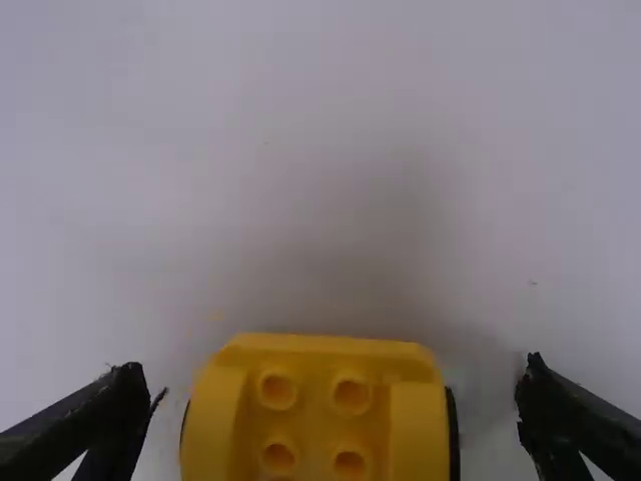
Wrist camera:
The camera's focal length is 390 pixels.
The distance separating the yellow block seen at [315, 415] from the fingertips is 0.4 inches.
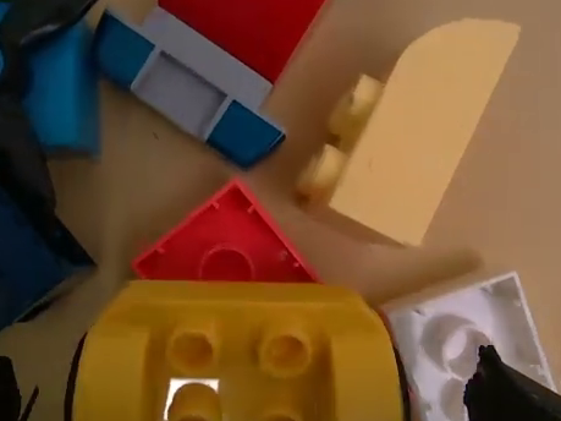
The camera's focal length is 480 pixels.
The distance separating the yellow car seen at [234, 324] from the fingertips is 0.6 inches.
